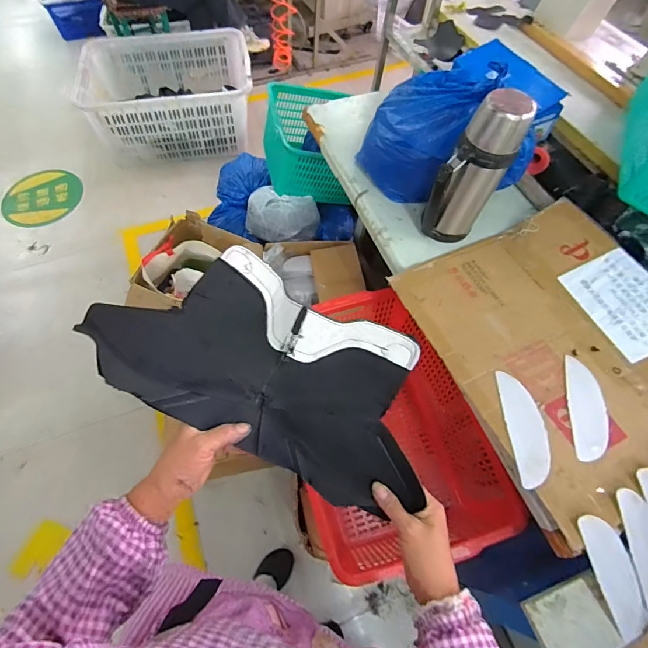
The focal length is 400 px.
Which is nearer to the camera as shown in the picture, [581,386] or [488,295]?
[581,386]

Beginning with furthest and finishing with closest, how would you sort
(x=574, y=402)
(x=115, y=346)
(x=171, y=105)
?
(x=171, y=105) > (x=574, y=402) > (x=115, y=346)

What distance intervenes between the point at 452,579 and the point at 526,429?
1.211 feet

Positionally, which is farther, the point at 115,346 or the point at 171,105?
the point at 171,105

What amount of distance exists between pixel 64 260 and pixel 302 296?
1.207m

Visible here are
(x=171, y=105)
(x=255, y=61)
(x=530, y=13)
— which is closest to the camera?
(x=530, y=13)

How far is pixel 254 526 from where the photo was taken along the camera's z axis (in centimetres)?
129.4

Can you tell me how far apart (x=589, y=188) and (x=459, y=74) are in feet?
1.298

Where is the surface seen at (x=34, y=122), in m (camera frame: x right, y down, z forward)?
(-1.682, -1.171, 2.037)

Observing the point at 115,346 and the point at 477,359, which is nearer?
the point at 115,346

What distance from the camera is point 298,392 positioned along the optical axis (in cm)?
49.6

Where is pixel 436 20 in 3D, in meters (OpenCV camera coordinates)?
(0.404, -1.097, 1.357)

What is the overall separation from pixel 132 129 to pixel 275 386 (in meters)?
1.866

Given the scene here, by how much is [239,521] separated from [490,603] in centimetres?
74.8

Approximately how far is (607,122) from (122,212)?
1931mm

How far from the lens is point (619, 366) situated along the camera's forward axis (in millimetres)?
842

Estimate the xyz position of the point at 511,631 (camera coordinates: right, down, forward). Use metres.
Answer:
(0.487, 0.803, 1.206)

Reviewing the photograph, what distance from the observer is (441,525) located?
0.485 m

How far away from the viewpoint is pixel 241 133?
1.925 metres

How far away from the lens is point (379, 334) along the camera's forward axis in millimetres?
487

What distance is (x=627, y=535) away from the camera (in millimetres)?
706

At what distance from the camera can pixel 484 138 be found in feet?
2.367

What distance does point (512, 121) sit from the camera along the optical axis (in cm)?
68.4
